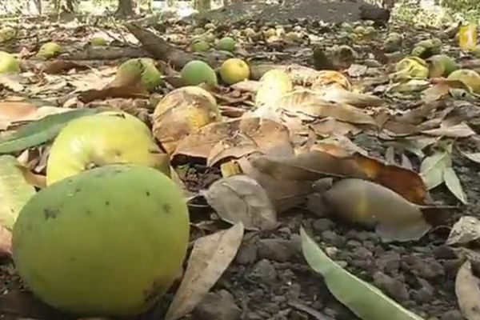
Q: distance between the green leaf seen at x=434, y=169 and the dry brown leaf seen at x=236, y=140 (cm)? Digits only.

18.7

How far off is point x=87, y=221 from whoever took this picture (cm)? Digits only.

78.9

Estimate, in the real 3D scene, the distance from point x=298, y=134 to point x=193, y=118. (Unit: cm) Digits only.

11.2

When you look at this photo, can you tell me which of the two, the green leaf seen at x=434, y=169 or point x=382, y=270, is positioned farther away from the camera that took it?

green leaf seen at x=434, y=169

Less than 80 cm between the lens and the dry brown leaf seen at x=236, y=140?

Nope

Kindly provide the distance between point x=382, y=270 and point x=87, y=221. (Unit: cm) Digits only.

24.1

